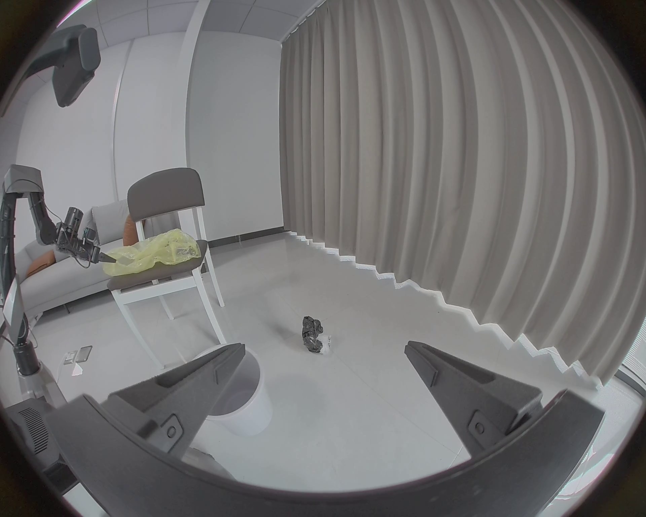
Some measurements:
1. Let me know the depth of point (270, 104).
The depth is 1800 mm.
2. Would you say point (387, 218) is behind point (429, 210), depth-wise, from the camera's view? True or false?
True.
3. Tell me how far into the scene point (471, 268) sits, measured from the camera.
Roughly 760 mm from the viewpoint.
4. Point (332, 286) is it farther from camera than point (338, 403)? True or false?
True.
